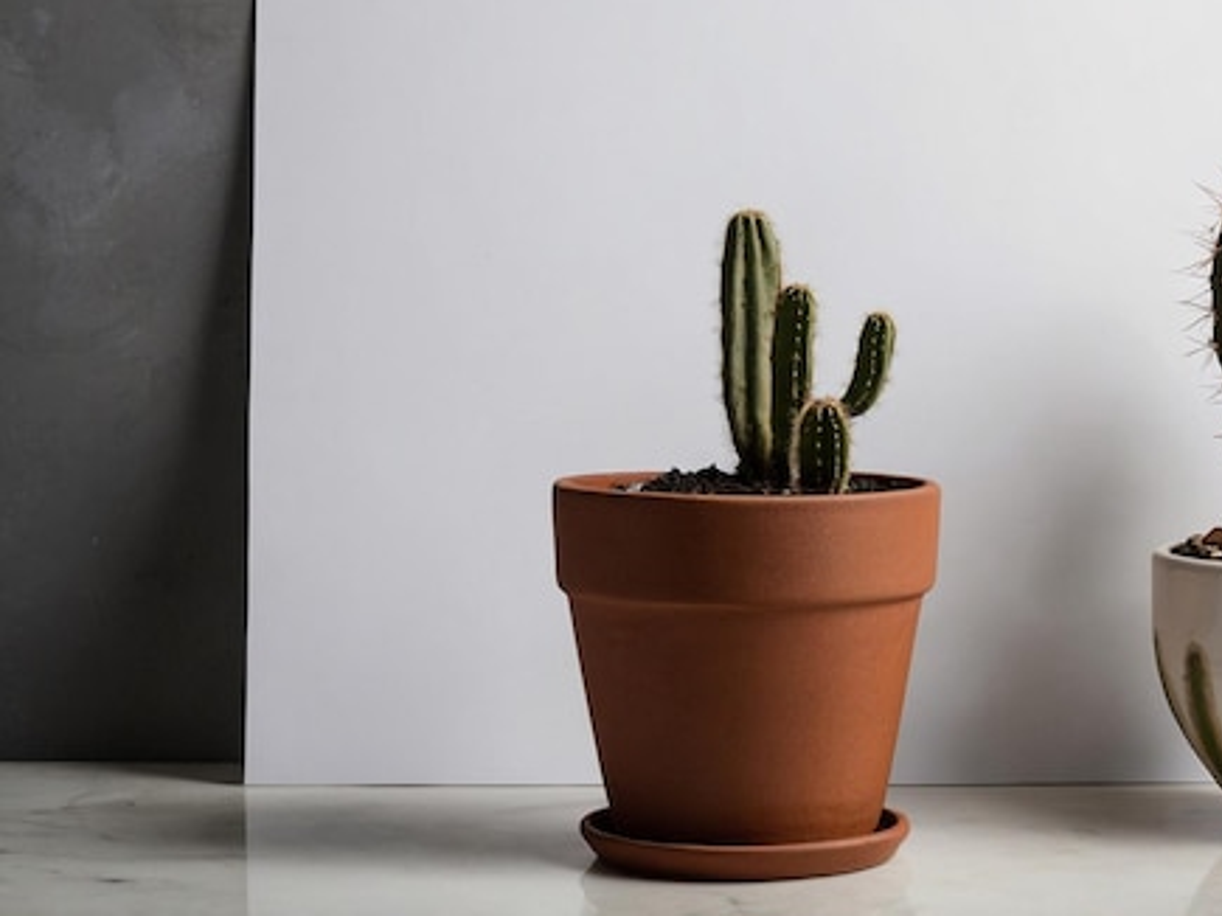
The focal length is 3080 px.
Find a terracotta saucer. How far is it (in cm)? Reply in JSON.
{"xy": [743, 855], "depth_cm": 102.7}
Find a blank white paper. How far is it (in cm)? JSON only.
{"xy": [880, 172], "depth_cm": 120.2}
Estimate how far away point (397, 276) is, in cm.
119.1
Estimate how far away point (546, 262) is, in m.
1.19
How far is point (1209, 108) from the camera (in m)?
1.21
